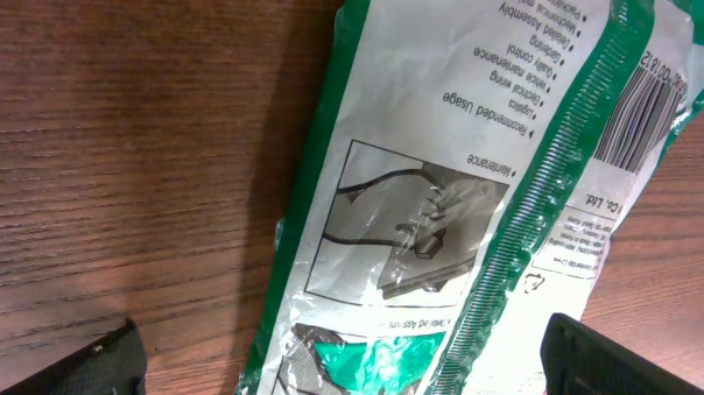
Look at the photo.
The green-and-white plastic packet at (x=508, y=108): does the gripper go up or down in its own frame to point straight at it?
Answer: up
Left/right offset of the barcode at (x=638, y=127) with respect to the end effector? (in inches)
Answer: 3.7 in right
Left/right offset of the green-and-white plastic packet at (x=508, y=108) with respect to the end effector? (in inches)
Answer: 1.7 in right
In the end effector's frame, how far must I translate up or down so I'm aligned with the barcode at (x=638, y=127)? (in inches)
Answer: 1.8 in up
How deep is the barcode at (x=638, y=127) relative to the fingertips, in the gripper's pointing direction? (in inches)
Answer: about 1.7 in
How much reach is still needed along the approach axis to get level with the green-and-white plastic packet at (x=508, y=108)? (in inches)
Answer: about 0.9 in
